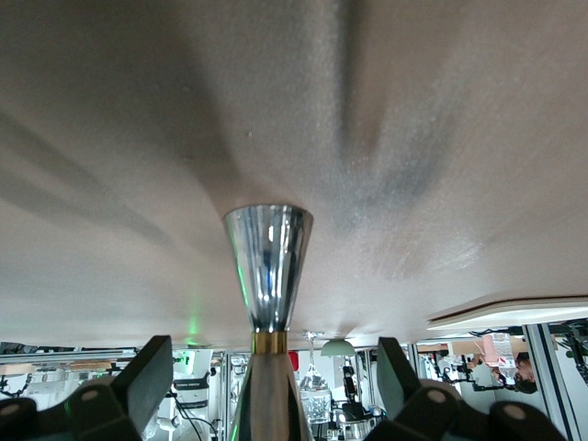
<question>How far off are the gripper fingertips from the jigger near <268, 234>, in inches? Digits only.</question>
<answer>2.4</answer>
